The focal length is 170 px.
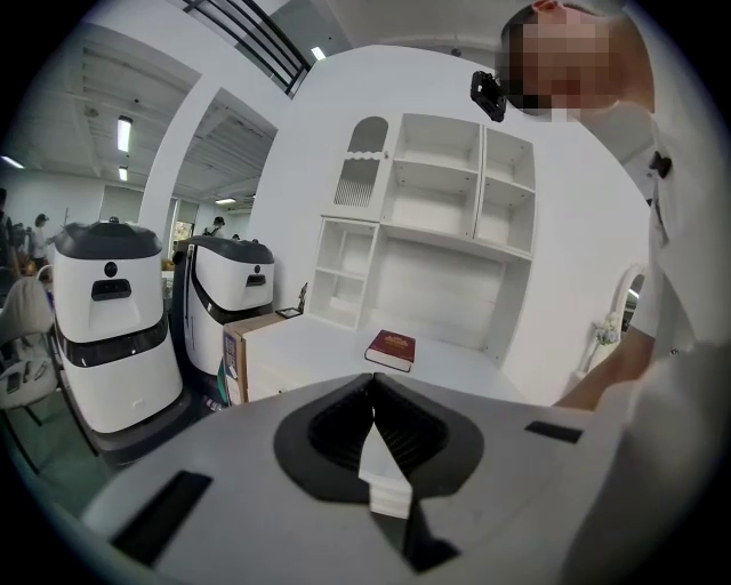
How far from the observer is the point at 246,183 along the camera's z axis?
312.3 centimetres

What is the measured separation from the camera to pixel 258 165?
7.814 feet

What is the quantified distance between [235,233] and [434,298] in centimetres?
659.3

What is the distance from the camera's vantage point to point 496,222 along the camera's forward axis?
79.0 cm

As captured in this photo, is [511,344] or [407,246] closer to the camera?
[511,344]

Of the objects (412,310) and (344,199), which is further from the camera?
(412,310)

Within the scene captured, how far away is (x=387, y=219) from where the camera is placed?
2.755 ft

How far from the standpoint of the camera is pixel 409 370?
531 millimetres

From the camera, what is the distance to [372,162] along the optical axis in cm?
68.8

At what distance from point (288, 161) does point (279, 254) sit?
0.844m

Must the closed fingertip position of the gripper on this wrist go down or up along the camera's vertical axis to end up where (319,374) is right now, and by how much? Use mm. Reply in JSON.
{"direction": "down", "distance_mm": 178}

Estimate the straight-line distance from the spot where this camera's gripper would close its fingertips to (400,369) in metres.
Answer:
0.475

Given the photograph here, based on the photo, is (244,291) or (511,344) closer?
(511,344)

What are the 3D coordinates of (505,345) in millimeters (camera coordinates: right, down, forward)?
(617, 251, 647)

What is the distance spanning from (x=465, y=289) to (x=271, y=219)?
156.2cm

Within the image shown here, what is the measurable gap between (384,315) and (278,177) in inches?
58.75

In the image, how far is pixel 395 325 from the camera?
1009 millimetres

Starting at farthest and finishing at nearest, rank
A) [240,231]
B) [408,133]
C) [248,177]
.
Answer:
1. [240,231]
2. [248,177]
3. [408,133]

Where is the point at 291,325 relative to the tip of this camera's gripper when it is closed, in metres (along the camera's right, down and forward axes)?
(-0.342, 0.094, 0.584)

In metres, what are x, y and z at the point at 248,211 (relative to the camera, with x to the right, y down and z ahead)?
(-3.911, -2.541, 4.603)

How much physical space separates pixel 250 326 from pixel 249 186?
425.3cm

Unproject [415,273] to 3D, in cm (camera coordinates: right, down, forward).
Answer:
(25.9, -9.7, 96.4)

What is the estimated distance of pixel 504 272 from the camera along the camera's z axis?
2.637ft

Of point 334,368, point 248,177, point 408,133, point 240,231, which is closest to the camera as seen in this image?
point 334,368

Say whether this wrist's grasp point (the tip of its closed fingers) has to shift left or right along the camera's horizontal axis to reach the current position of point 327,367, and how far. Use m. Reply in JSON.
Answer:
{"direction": "left", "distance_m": 0.133}

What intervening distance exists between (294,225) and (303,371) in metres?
1.136

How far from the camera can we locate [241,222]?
186.74 inches
